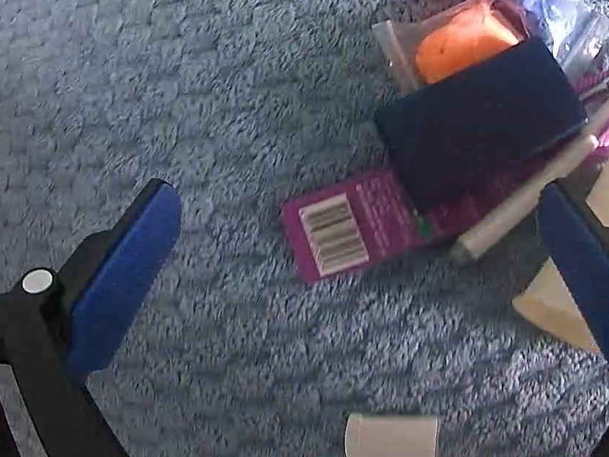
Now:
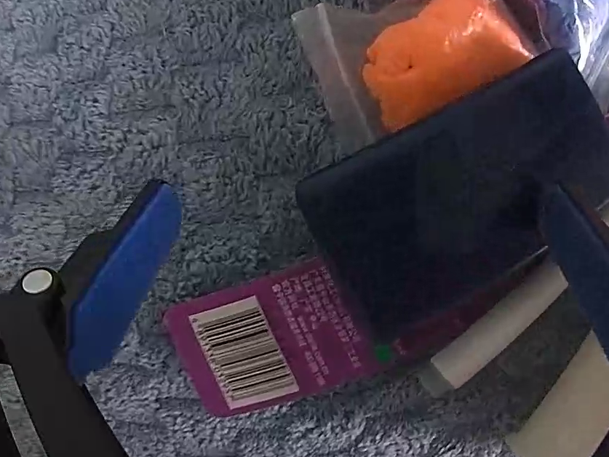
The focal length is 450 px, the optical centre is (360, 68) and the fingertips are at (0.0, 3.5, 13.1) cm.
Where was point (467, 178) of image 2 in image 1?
[475, 113]
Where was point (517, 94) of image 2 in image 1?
[507, 63]
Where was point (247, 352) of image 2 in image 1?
[335, 233]
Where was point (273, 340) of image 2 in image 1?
[354, 223]
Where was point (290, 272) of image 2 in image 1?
[368, 177]
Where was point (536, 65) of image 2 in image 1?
[518, 47]
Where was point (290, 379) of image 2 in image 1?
[363, 251]
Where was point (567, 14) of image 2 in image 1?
[540, 18]
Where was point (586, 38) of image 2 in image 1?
[558, 32]
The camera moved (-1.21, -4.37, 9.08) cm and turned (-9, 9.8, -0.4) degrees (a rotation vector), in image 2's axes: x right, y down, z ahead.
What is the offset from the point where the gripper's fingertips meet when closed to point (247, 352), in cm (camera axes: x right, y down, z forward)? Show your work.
In image 1: (335, 233)
Lens distortion: too large to triangulate
Depth by eye ~ 11.5 cm
Right of the camera ~ -3.5 cm
Down from the camera ~ 8.8 cm
Offset = (right, down, depth) - fingertips = (-3.5, 8.8, 11.5) - (0.0, 3.5, 13.1) = (-3.5, 5.3, -1.6) cm
Between the fingers? no
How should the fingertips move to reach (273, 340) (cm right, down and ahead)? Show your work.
In image 1: (354, 223)
Lens distortion: too large to triangulate
Depth by eye ~ 11.7 cm
Right of the camera ~ -2.7 cm
Down from the camera ~ 8.3 cm
Offset = (right, down, depth) - fingertips = (-2.7, 8.3, 11.7) - (0.0, 3.5, 13.1) = (-2.7, 4.8, -1.4) cm
Between the fingers? no
